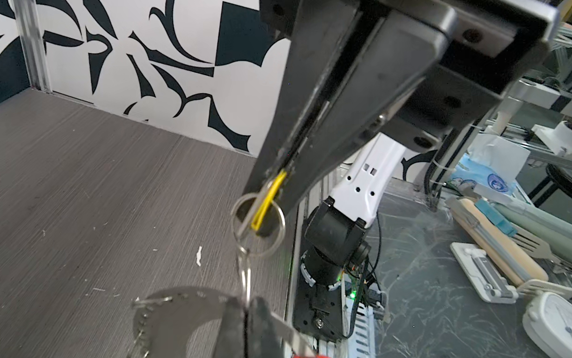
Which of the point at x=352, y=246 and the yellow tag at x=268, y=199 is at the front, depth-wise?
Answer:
yellow tag at x=268, y=199
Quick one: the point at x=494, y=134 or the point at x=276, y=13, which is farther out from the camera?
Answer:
point at x=494, y=134
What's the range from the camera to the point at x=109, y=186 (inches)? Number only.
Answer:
22.0
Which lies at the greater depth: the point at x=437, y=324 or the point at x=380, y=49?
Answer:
point at x=437, y=324
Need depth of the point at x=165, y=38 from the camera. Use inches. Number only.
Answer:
25.7
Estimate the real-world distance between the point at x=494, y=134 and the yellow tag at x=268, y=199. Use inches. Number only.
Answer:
33.9
